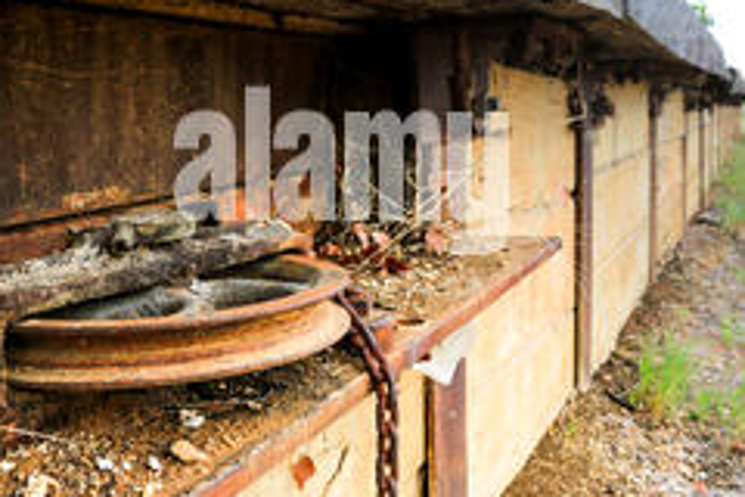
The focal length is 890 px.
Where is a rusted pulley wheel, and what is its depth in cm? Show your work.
Pixel: (184, 330)
Edges: (10, 364), (339, 293)
Size in the image = √((339 - 10)² + (364 - 293)²) = 337 px
True size ≈ 25.6 cm
Depth = focal length · true size / size in the image = 890 · 25.6 / 337 = 67.6 cm
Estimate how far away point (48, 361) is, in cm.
64.3
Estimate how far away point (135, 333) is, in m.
0.645
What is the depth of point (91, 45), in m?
0.859
